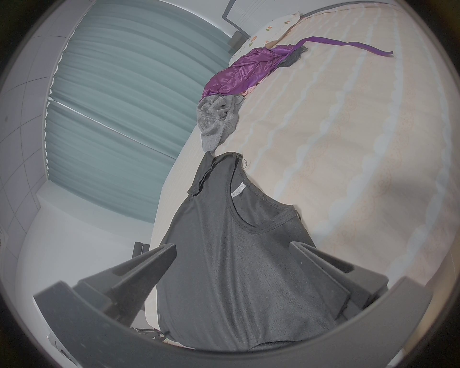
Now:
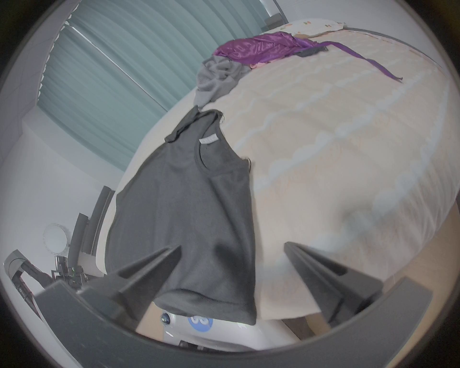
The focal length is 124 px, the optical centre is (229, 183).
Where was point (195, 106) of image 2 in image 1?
[207, 152]
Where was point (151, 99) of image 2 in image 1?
[157, 151]
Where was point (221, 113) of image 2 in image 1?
[240, 155]
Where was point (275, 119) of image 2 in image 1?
[308, 151]
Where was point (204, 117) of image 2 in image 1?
[221, 163]
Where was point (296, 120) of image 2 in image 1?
[330, 148]
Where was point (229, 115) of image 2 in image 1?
[250, 155]
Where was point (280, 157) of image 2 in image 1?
[334, 197]
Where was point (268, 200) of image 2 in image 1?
[339, 246]
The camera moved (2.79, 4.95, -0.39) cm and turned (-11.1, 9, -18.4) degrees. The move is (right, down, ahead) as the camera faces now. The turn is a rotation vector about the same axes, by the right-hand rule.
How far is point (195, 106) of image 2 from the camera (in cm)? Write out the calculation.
In image 1: (207, 152)
Lens distortion: too large to triangulate
Estimated depth ≈ 33.9 cm
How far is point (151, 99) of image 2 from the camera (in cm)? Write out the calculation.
In image 1: (157, 151)
Lens distortion: too large to triangulate
Estimated depth ≈ 122.4 cm
